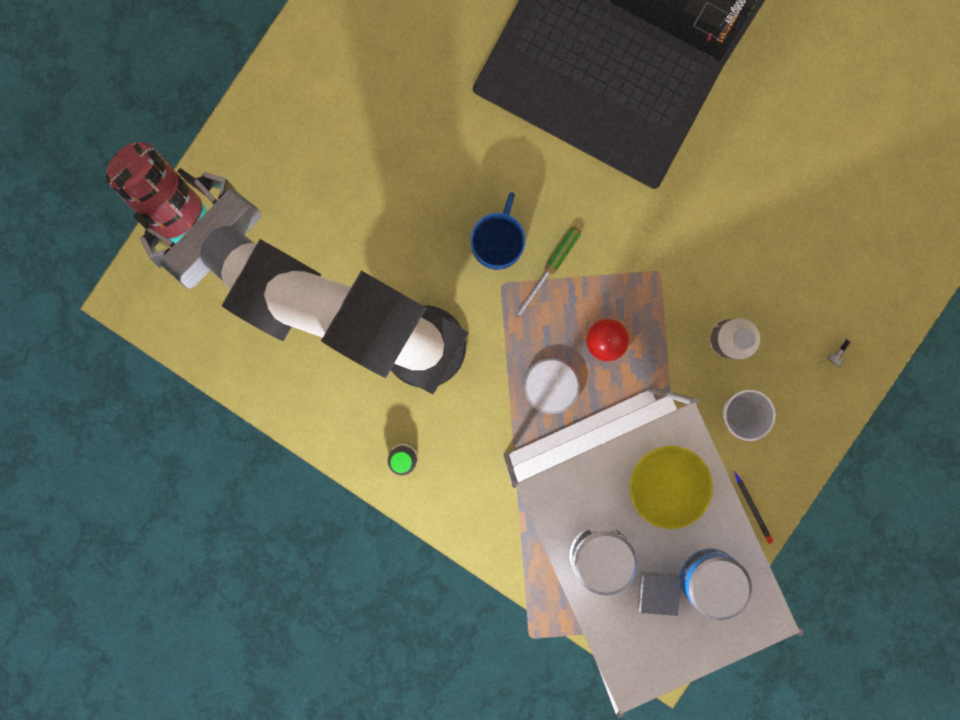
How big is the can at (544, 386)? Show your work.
True size ≈ 8.4 cm
Opposite edges: (523, 386), (579, 386)
Size in pixels = 579 - 523 = 56 px
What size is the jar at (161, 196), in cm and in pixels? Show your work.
True size ≈ 14.9 cm
Opposite edges: (117, 152), (191, 226)
Size in pixels = √((191 - 117)² + (226 - 152)²) = 105 px
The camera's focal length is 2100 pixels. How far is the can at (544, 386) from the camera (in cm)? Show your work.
Depth = focal length · true size / size in pixels = 2100 · 8.4 / 56 = 315.0 cm
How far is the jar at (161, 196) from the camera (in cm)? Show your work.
Depth = focal length · true size / size in pixels = 2100 · 14.9 / 105 = 298.0 cm
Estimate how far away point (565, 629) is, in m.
3.20
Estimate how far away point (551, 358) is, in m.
3.16
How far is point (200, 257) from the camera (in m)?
2.87
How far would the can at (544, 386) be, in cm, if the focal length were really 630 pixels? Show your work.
Depth = focal length · true size / size in pixels = 630 · 8.4 / 56 = 94.5 cm
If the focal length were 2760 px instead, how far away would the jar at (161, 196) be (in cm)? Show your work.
Depth = focal length · true size / size in pixels = 2760 · 14.9 / 105 = 391.7 cm
